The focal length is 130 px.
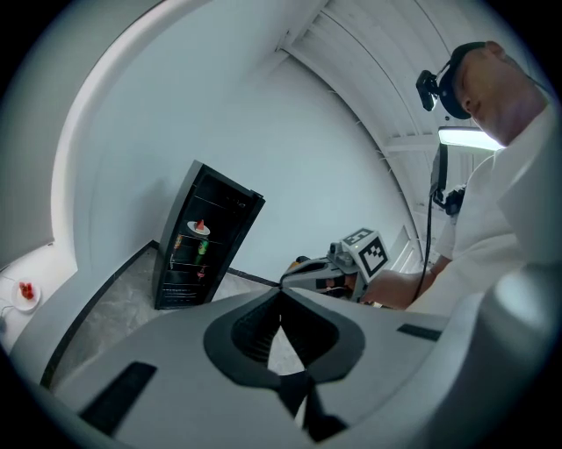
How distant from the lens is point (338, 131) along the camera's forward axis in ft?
4.604

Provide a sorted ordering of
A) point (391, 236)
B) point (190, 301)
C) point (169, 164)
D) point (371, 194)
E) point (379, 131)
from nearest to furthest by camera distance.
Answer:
point (190, 301)
point (169, 164)
point (379, 131)
point (371, 194)
point (391, 236)

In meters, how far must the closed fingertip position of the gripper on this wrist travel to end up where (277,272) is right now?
1.793

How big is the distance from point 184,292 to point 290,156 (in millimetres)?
1621

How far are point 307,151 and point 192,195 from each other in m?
1.298

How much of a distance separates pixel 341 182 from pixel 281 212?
91.4 cm

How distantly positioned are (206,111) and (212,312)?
156.9 cm

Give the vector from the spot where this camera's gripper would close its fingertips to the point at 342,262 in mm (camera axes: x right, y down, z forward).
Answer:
(100, 14, 107)

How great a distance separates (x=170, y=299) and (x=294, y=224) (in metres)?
1.443

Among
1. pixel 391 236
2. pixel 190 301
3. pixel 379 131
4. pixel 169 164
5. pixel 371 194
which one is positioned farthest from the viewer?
pixel 391 236

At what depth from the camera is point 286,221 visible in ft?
5.203

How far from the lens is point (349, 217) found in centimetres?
188.1

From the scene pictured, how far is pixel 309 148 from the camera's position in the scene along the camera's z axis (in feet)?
4.521

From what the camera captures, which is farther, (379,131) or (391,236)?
(391,236)

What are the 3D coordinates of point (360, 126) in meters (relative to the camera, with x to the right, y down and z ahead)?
(1.132, -1.395, 1.468)

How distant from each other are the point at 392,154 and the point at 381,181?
1.582 feet

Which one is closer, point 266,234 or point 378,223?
point 266,234

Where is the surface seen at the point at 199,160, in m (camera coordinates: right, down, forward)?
(-0.774, -0.616, 1.079)

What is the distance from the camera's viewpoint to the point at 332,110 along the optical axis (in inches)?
50.90

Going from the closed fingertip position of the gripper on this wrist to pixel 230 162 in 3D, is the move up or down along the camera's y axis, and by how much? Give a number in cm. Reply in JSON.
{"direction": "up", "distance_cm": 66.0}

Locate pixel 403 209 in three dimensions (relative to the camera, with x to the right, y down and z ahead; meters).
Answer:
(2.811, -0.350, 2.396)

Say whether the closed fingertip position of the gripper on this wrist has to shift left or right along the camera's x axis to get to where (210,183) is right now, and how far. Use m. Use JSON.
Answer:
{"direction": "left", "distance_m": 0.446}

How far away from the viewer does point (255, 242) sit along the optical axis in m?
1.551

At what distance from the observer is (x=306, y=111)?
4.013ft

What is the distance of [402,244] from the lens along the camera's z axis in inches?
115.50

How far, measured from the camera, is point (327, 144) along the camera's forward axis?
1422 mm

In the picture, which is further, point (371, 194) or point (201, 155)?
point (371, 194)
